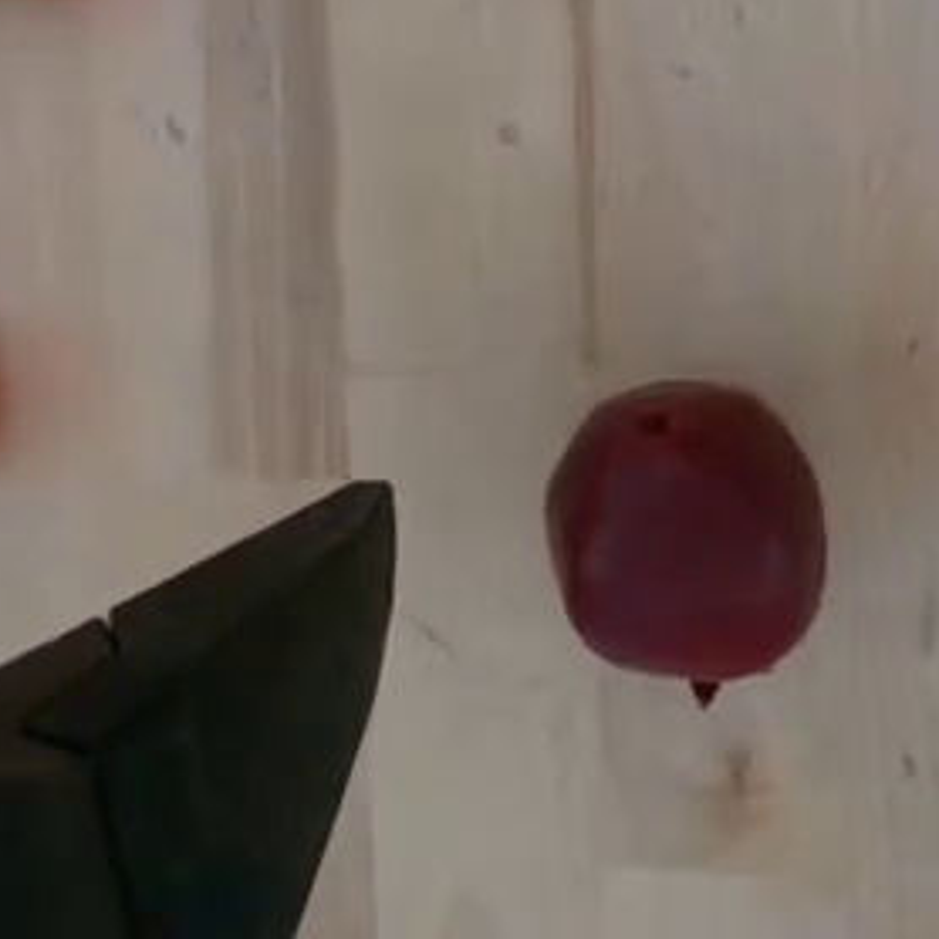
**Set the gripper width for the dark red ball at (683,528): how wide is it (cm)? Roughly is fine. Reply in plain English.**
I'd say 4 cm.

